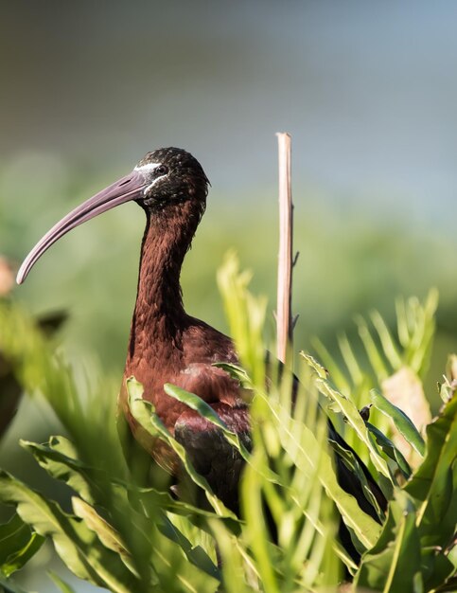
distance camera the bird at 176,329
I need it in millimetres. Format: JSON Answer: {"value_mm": 967}
